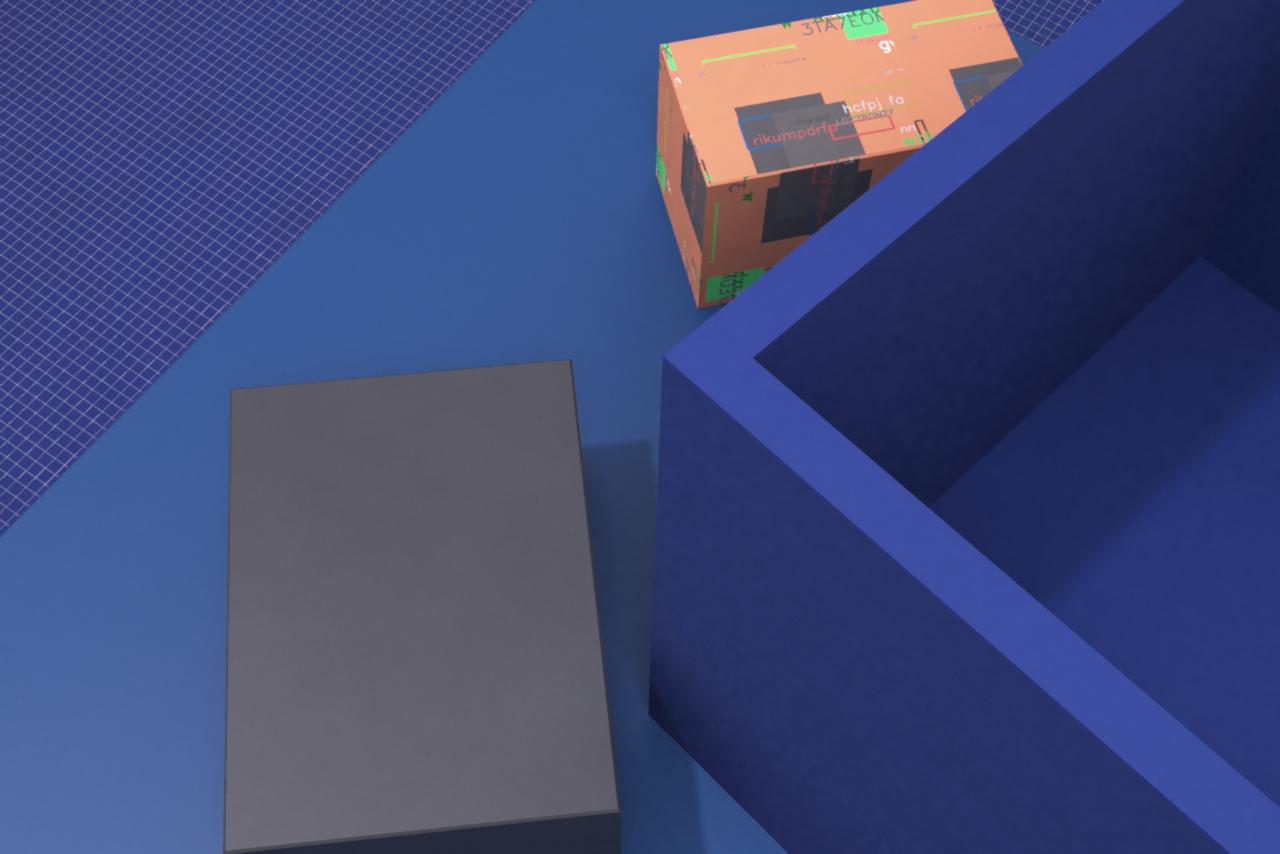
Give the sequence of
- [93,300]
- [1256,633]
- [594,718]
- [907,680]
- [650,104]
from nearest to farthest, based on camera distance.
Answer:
[907,680] → [594,718] → [1256,633] → [650,104] → [93,300]

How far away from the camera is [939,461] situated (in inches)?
21.72

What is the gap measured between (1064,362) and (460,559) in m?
0.235

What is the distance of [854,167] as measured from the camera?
57.8 centimetres

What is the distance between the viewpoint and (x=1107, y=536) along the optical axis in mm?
581

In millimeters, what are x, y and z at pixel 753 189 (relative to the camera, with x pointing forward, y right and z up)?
(575, 40, 83)

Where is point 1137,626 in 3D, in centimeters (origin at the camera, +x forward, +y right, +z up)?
(56.4, 17.0, -6.8)

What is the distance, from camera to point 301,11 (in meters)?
1.652

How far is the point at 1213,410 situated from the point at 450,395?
0.930 ft

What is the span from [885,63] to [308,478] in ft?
0.839

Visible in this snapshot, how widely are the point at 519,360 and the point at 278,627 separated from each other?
168 millimetres

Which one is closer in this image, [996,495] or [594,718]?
[594,718]

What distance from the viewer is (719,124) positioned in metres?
0.581

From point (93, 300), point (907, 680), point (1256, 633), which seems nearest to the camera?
point (907, 680)

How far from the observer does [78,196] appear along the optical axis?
5.023ft

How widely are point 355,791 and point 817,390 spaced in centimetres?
17.6

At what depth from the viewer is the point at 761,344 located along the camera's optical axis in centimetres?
36.1

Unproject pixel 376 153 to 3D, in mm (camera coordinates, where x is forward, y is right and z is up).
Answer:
(1561, -250, 259)

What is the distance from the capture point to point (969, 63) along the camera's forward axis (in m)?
0.596

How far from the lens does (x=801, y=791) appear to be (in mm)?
476

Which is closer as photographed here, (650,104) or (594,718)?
(594,718)

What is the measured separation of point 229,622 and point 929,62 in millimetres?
315

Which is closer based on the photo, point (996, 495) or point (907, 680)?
point (907, 680)
